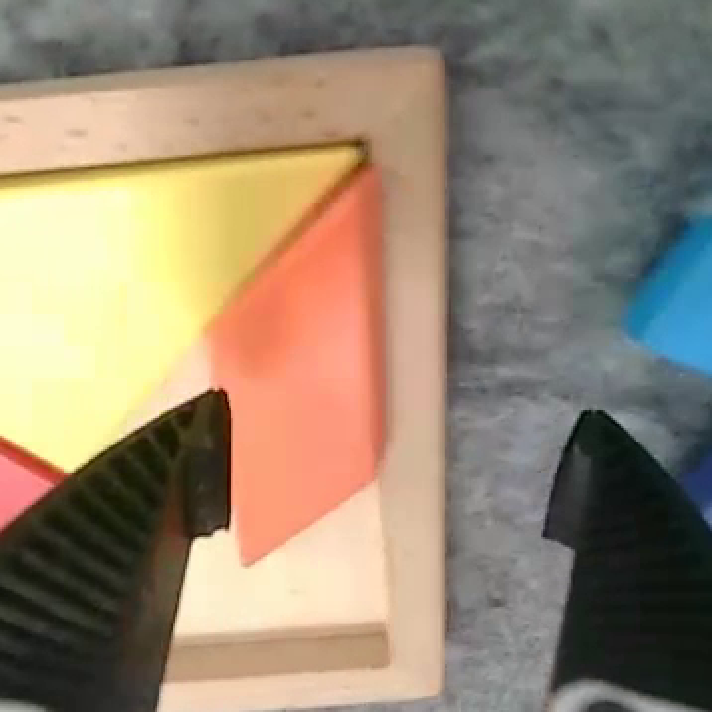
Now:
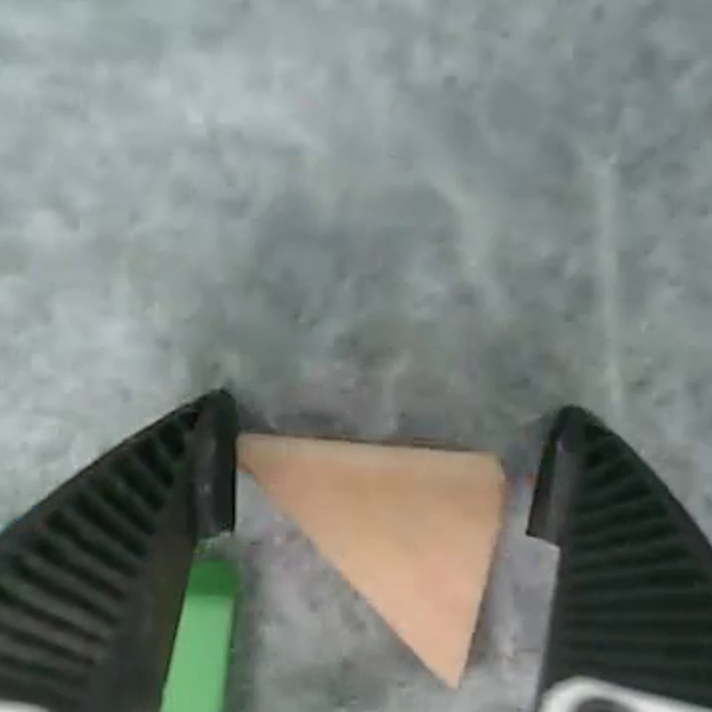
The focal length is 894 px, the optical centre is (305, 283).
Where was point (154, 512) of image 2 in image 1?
on the gripper
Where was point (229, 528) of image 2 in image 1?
on the gripper
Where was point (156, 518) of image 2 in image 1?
on the gripper
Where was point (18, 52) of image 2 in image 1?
out of view
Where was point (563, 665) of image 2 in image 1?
on the gripper
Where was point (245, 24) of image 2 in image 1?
out of view
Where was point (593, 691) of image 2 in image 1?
on the gripper
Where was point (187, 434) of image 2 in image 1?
on the gripper
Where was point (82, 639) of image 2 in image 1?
on the gripper
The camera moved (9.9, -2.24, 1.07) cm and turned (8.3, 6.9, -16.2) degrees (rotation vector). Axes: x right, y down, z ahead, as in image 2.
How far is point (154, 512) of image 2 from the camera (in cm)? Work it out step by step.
Match in image 1: it moves with the camera, so can't triangulate
Depth ~ 9.9 cm
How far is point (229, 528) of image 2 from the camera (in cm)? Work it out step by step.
Match in image 1: it moves with the camera, so can't triangulate
Depth ~ 11.6 cm
